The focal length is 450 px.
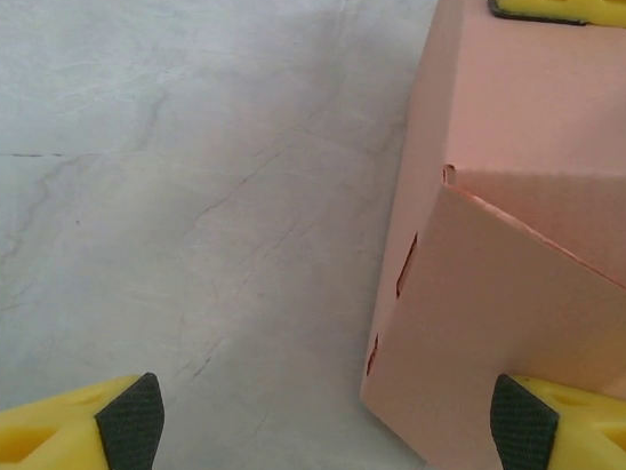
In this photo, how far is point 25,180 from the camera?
17.8 centimetres

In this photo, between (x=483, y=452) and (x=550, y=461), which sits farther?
(x=483, y=452)

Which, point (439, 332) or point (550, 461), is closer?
point (550, 461)

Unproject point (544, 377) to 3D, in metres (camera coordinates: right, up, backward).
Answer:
(0.047, -0.029, -0.089)

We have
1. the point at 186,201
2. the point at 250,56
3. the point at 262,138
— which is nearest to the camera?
the point at 186,201

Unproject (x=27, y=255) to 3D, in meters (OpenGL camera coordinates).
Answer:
(-0.102, -0.007, -0.161)

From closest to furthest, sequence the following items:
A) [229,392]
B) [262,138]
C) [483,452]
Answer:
1. [483,452]
2. [229,392]
3. [262,138]

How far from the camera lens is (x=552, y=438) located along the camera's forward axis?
0.230 ft

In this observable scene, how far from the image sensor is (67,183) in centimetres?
18.1

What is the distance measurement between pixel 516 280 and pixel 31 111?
20.8 centimetres

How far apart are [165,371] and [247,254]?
0.177 feet

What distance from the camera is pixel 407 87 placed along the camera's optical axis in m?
0.271

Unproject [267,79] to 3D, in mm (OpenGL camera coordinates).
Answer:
(-25, 85, -246)

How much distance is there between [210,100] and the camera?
226 millimetres

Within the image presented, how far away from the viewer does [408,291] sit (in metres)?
0.097

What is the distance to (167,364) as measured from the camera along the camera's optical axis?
0.495ft

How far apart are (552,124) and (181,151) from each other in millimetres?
162

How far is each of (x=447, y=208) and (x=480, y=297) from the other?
21 mm

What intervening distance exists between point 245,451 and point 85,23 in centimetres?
22.8

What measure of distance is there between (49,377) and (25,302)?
0.029 m

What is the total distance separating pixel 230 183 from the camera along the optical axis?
20.0cm

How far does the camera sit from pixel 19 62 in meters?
0.212

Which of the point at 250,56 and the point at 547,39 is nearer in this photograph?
the point at 547,39
